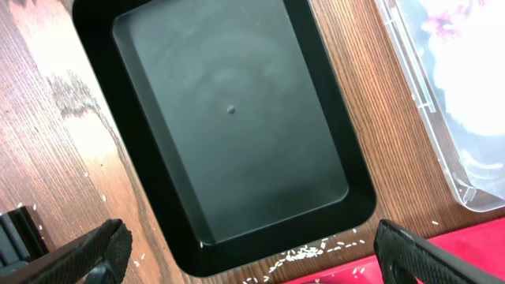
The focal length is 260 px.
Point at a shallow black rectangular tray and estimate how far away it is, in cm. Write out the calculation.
Location: (213, 68)
Endpoints: (126, 145), (332, 72)
Span in pixels = sqrt((332 - 126)**2 + (145 - 72)**2) = 219 px
True span ~ 19.3 cm
Distance = focal length * true span / span in pixels = 260 * 19.3 / 219 = 22.9 cm
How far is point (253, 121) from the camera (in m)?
0.256
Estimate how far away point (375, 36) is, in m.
0.244
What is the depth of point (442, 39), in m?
0.230
